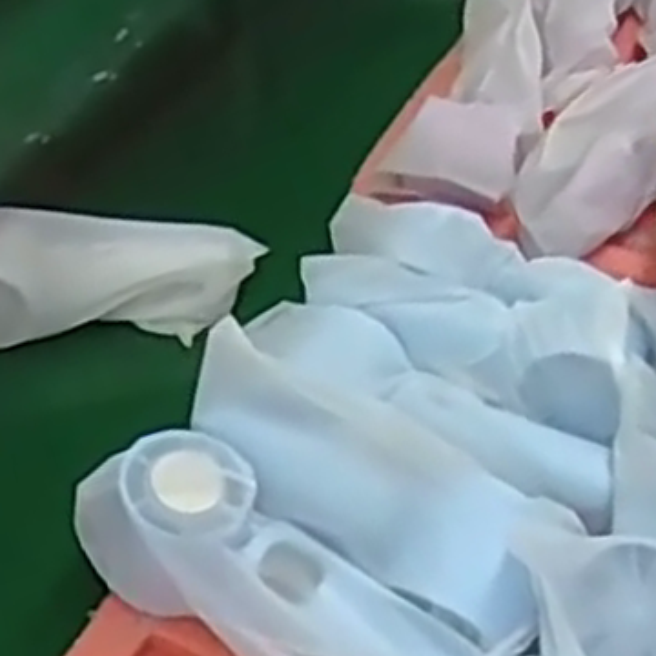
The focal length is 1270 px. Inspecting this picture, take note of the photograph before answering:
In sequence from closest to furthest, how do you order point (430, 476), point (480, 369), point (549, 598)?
point (549, 598)
point (430, 476)
point (480, 369)

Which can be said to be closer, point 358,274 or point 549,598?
point 549,598

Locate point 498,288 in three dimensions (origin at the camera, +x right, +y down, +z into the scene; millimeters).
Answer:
(79, -19, 607)

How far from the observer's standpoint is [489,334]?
583mm

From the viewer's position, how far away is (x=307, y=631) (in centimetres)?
48.9

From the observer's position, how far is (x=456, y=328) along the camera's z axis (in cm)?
59.0

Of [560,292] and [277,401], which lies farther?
[560,292]

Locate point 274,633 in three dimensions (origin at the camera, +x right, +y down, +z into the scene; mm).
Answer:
(-21, 114, 487)

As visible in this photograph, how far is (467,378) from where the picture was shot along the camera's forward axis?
57.8cm

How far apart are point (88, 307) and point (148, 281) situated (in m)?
0.034

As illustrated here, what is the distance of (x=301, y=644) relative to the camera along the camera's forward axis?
48.8 centimetres

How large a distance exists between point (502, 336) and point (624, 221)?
0.464 ft

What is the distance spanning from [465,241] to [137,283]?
0.171 m

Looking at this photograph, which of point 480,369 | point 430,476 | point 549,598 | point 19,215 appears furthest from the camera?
point 19,215

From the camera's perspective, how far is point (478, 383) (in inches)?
22.70

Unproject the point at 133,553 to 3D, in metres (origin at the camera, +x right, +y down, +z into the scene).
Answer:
(-0.076, 0.088, 0.499)

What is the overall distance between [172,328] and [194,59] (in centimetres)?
66.1

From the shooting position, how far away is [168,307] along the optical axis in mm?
675

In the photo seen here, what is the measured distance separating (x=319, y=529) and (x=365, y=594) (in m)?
0.032

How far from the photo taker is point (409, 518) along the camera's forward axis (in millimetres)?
511

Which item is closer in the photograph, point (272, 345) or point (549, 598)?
point (549, 598)

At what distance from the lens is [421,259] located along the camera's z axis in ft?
2.043

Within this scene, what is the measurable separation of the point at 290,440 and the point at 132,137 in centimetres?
77.2
